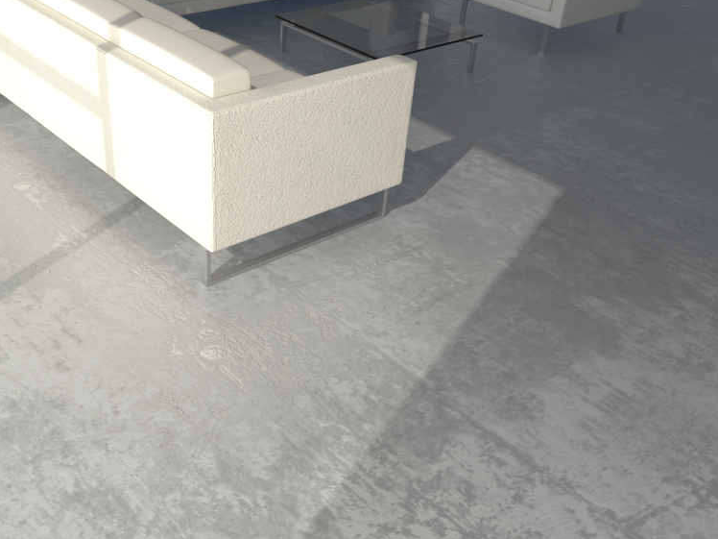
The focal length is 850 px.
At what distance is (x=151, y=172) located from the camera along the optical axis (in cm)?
260

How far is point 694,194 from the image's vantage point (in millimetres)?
3446

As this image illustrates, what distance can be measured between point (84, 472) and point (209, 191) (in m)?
0.85

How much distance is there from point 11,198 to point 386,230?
1.33 m

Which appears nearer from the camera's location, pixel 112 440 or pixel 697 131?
pixel 112 440

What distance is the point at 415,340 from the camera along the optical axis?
8.12 feet

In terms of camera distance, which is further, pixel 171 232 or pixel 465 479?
pixel 171 232

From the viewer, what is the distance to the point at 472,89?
4.23 meters

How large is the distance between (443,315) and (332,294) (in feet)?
1.14

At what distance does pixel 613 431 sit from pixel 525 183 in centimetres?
140

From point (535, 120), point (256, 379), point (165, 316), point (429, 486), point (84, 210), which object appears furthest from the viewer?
point (535, 120)

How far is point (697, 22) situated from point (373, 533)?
4.76m

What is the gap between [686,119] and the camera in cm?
412

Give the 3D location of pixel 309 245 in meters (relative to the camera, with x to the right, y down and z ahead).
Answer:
(-0.17, -0.08, 2.86)

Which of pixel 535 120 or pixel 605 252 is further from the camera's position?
pixel 535 120

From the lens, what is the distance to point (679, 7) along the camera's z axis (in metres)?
5.84

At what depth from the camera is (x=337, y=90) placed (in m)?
2.54

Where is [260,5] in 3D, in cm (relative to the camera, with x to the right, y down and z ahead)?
(-60, -160, 516)

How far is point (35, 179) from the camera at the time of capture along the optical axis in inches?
122

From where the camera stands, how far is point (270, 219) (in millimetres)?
2590

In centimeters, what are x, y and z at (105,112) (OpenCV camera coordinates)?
(-82, -50, 271)

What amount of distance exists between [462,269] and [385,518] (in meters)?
1.11

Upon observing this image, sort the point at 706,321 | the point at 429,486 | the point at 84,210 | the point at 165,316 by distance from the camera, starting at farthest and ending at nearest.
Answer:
the point at 84,210
the point at 706,321
the point at 165,316
the point at 429,486
